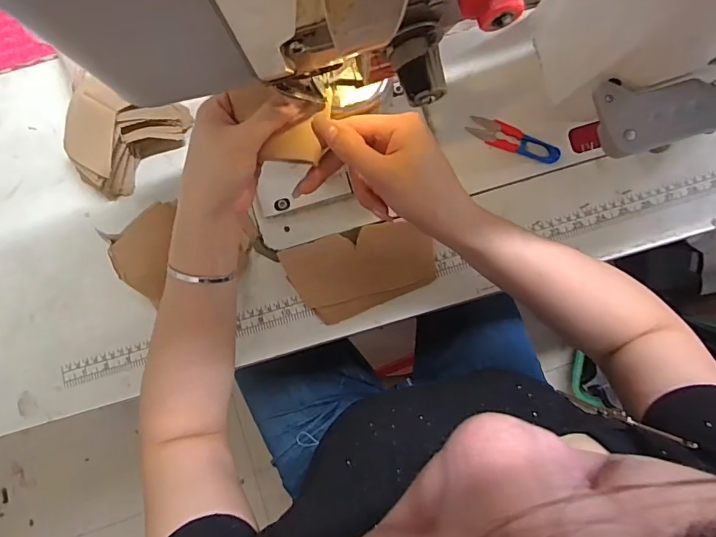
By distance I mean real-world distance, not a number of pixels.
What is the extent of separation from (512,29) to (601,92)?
0.501 ft

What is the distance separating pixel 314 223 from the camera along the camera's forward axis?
51.0 cm

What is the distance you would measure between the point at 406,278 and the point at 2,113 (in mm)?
532

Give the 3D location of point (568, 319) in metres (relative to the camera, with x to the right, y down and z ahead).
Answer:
(0.182, 0.044, 0.396)

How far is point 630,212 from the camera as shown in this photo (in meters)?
0.495

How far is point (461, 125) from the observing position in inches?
20.01

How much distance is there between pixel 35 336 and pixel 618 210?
2.147ft

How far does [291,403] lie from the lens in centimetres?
60.9

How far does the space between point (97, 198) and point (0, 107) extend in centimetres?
18.2

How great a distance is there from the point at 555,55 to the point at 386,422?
15.93 inches

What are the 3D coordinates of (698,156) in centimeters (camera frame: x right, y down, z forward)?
(36.9, -12.1, 49.8)

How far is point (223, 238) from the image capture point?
0.361 m

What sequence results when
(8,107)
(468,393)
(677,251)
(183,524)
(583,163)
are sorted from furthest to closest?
(677,251)
(8,107)
(583,163)
(468,393)
(183,524)

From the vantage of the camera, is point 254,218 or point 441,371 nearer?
point 254,218

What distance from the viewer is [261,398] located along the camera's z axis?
2.005 ft

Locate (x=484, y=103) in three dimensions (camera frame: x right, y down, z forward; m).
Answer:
(0.138, -0.181, 0.504)

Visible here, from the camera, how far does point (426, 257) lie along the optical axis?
1.623 ft

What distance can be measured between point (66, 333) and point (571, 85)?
60.2 cm

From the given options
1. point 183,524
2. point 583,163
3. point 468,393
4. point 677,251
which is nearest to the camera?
point 183,524

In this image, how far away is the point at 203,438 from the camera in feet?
1.243

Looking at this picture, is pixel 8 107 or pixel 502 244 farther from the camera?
pixel 8 107

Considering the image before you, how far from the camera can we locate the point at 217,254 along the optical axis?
1.189ft

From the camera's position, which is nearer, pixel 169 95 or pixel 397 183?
pixel 169 95
